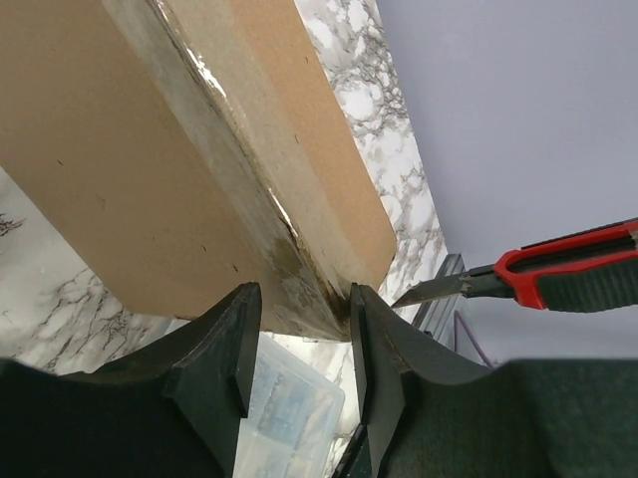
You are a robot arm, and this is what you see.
Looking down the gripper's axis, how far ahead of the tips is the box at [175, 133] (inches)?
0.9 in.
gripper has to go left to reach the box at [175, 133]?
a: Yes
b: No
a
How far is the red-and-black utility knife from where the fingertips are?
a: 3.7 in
b: 1.9 in
c: 7.4 in
d: 14.4 in
a
